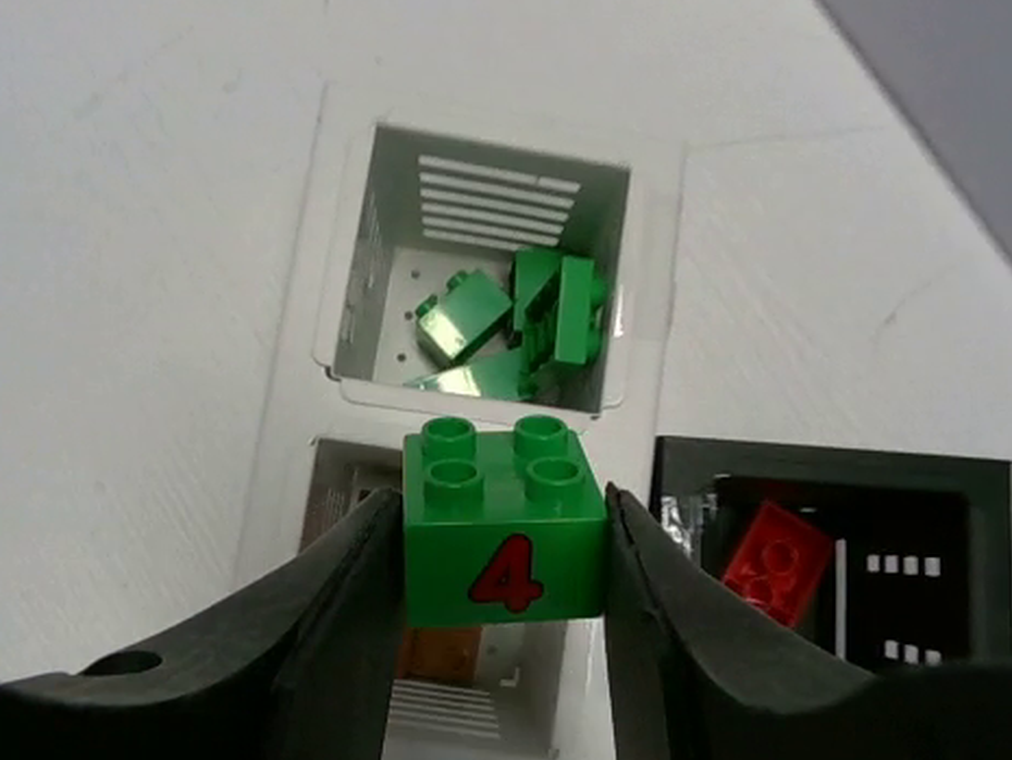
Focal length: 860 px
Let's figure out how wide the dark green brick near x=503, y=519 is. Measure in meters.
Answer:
My estimate is 0.030 m.
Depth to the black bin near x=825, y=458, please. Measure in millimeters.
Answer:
Estimated at 242 mm.
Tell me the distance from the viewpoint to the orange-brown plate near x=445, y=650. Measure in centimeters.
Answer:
Estimated at 31.4 cm.
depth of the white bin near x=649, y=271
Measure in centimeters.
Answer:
Its depth is about 24.6 cm.
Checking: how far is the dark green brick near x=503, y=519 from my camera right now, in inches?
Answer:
Maybe 4.9 in.
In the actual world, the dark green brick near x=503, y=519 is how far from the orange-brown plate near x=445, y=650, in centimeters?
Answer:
Somewhere around 20.4 cm.
